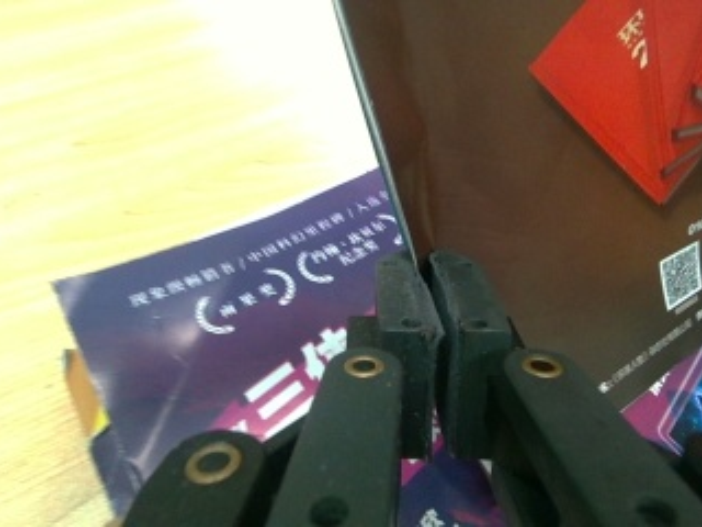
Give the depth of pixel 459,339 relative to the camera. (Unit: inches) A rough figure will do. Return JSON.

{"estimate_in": 3}

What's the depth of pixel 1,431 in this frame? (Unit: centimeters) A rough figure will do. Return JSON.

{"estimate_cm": 15}

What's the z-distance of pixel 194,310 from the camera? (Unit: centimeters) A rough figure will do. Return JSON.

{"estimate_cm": 14}

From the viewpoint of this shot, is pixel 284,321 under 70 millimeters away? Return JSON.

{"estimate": false}

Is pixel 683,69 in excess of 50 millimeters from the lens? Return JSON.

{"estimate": true}

